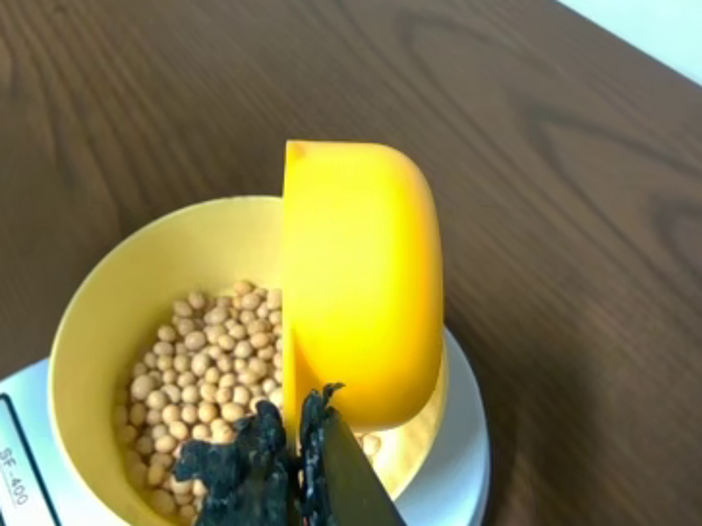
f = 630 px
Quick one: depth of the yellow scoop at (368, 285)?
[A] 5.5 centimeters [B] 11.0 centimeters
B
